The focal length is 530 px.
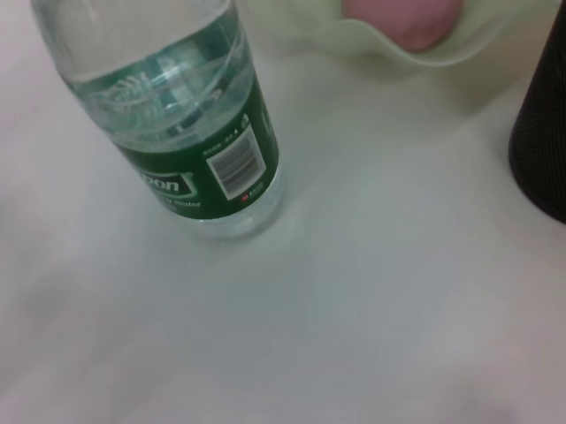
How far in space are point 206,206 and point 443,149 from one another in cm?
12.0

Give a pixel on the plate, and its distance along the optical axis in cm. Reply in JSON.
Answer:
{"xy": [371, 45], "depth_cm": 25.7}

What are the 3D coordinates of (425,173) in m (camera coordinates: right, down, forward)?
(0.065, -0.019, 0.256)

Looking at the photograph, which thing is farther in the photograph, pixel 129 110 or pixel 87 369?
pixel 87 369

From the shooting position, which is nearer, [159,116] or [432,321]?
[159,116]

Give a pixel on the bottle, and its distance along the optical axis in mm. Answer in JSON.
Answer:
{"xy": [199, 132], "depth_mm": 179}

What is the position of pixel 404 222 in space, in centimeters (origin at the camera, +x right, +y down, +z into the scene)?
(5.3, 0.4, 24.6)

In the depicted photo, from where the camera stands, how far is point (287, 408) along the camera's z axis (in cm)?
21.7

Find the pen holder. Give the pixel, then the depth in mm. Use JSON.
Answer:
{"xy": [544, 132], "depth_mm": 208}

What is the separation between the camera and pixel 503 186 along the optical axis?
0.247 metres

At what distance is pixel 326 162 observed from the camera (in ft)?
0.878

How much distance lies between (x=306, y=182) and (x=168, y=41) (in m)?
0.123

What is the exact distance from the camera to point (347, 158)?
0.267 m

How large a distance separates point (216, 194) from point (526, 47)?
185mm

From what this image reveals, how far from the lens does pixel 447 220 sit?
24.4 centimetres

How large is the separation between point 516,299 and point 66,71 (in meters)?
0.189

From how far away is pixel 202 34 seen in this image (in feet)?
0.522

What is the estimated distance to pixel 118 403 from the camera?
0.751 ft

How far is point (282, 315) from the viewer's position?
0.235 metres

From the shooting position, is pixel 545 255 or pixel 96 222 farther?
pixel 96 222
